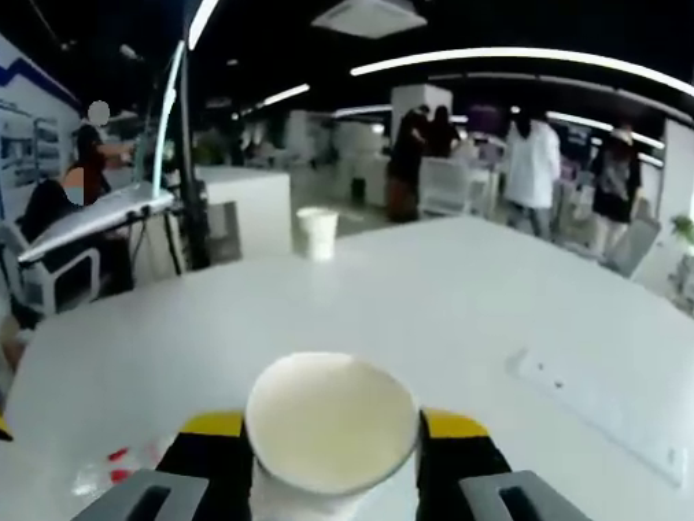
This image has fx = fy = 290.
[request] In this picture, how far from the camera is the spot at pixel (x=505, y=326)?
[reply] 341 millimetres
[request] In this picture, how far from the camera is the printed paper cup at (x=331, y=436)?
[reply] 80 millimetres
[request] In this picture, how far from the camera is the spot at pixel (x=161, y=124)?
[reply] 312 millimetres
[request] In this picture, how far from the camera is the spot at pixel (x=531, y=399)?
[reply] 223 millimetres
[request] In this picture, how far from the camera is the spot at pixel (x=146, y=276)?
[reply] 1352 millimetres
[request] In this picture, how far from the camera is the spot at pixel (x=549, y=170)?
[reply] 1526 millimetres
[request] how far apart the printed paper cup at (x=331, y=436) and the spot at pixel (x=549, y=170)
[reply] 2093 millimetres
[request] Please tell me the depth of the spot at pixel (x=128, y=206) as seen from the camera.
[reply] 322 millimetres
